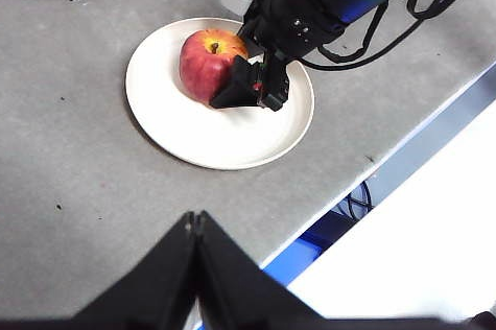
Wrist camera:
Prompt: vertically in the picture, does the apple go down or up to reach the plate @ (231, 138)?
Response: down

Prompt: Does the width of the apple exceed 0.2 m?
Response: no

